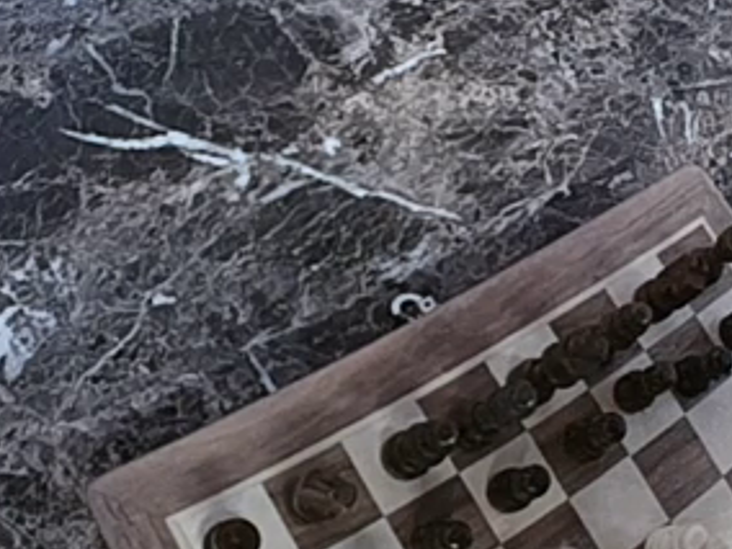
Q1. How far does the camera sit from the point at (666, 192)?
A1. About 36.8 cm

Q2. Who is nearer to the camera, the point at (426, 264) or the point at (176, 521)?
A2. The point at (176, 521)

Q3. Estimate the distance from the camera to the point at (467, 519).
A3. About 29.9 cm

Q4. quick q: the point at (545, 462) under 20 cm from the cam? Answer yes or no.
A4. No

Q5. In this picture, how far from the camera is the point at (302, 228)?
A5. About 35.9 cm

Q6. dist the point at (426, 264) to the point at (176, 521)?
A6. About 14.8 cm

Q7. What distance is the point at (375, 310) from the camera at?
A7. About 35.2 cm

